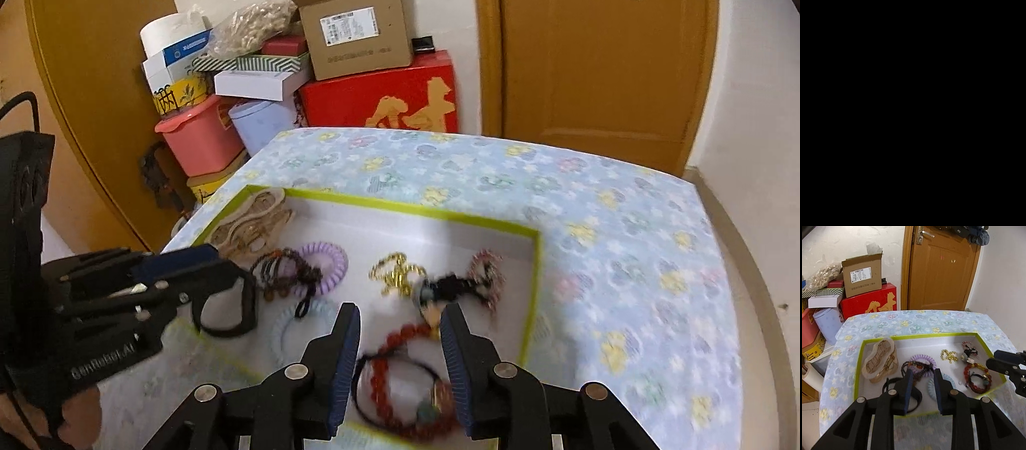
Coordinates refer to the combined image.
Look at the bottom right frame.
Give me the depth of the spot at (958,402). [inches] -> about 2.3 in
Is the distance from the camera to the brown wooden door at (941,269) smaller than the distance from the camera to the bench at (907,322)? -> no
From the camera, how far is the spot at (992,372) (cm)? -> about 17.9 cm
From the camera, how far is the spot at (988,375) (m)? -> about 0.178 m
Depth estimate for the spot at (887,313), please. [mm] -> about 347 mm
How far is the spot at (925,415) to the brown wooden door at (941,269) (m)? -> about 1.051 m
